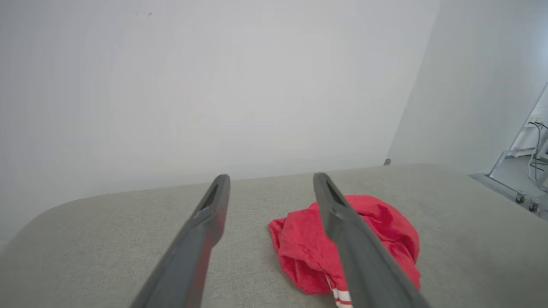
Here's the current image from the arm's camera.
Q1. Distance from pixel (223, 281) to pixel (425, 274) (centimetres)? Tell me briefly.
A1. I get 28.9 cm.

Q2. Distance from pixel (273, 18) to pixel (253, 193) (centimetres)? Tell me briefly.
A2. I get 41.1 cm.

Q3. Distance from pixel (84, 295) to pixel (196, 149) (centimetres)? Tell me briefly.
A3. I get 37.2 cm.

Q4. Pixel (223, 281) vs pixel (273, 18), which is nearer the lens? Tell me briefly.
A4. I'd say pixel (223, 281).

